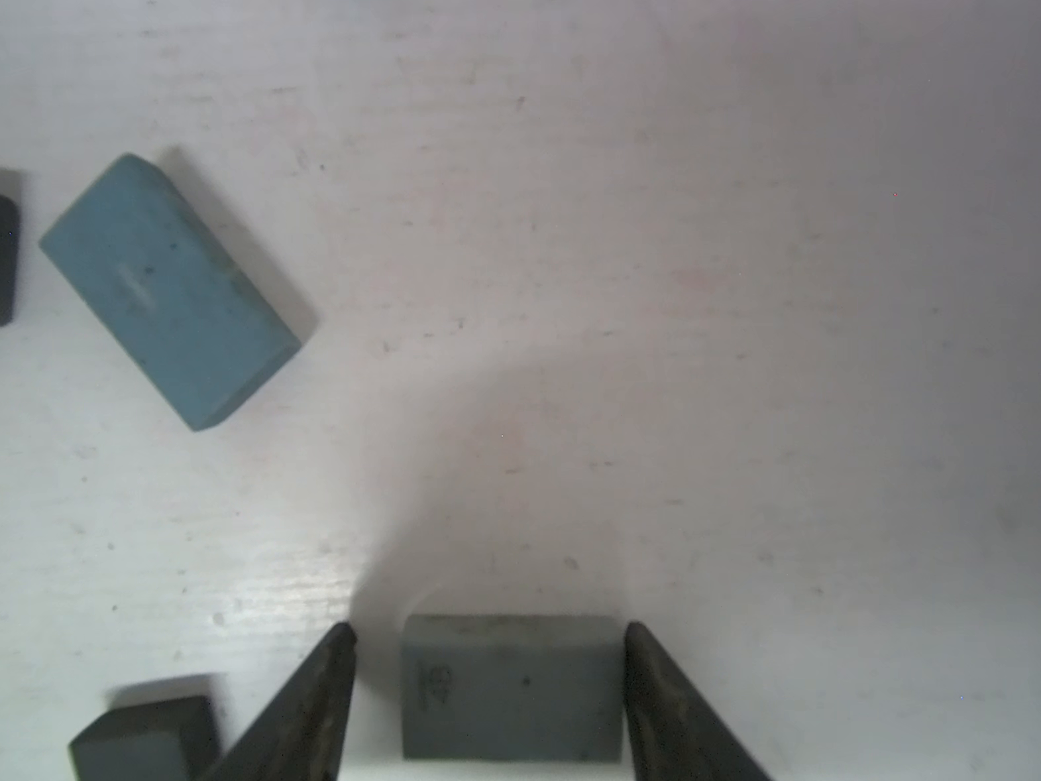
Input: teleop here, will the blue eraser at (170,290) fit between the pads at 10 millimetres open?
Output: no
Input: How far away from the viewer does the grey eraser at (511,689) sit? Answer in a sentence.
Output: The grey eraser at (511,689) has a depth from the camera of 8.5 centimetres.
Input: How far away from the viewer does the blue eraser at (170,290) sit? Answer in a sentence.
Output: The blue eraser at (170,290) is at a depth of 8.0 centimetres.
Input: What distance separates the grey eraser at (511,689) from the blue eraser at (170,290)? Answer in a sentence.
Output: The 3D distance between the grey eraser at (511,689) and the blue eraser at (170,290) comes to 9.3 centimetres.
